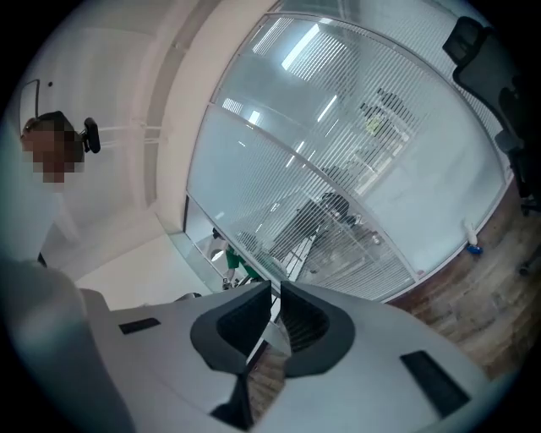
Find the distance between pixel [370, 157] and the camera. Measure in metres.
The distance from the camera to pixel [370, 157] is 0.525 metres.
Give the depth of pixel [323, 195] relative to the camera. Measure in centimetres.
From the viewpoint of this photo, pixel [323, 195] is 71.8 centimetres away.
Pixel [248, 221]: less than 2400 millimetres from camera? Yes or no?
Yes
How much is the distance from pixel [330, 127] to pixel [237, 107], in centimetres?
The distance of pixel [330, 127] from pixel [237, 107] is about 68.5 centimetres.
